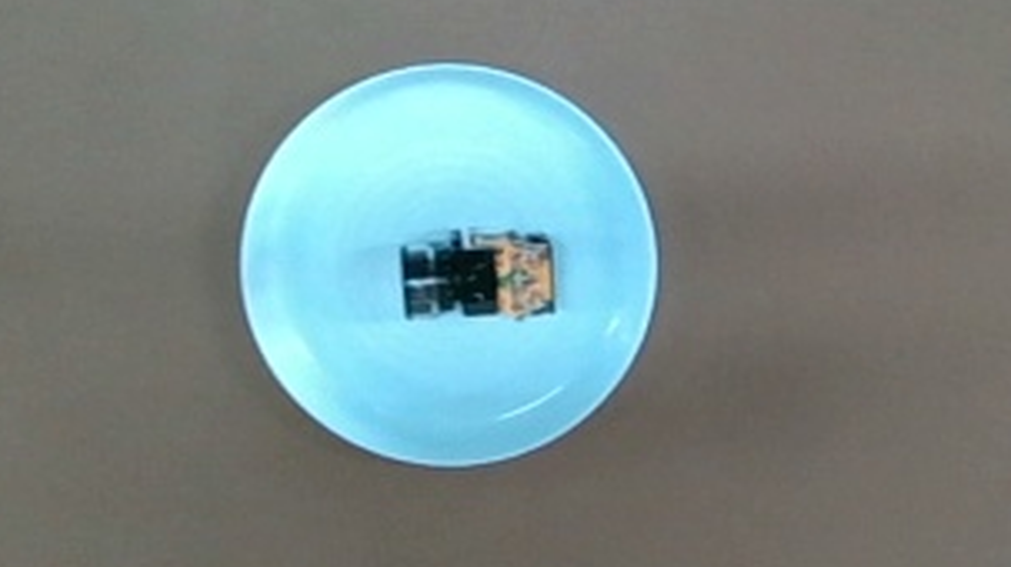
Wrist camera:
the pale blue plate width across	0.187 meters
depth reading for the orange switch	0.576 meters
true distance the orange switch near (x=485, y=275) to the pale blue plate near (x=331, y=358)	0.085 meters
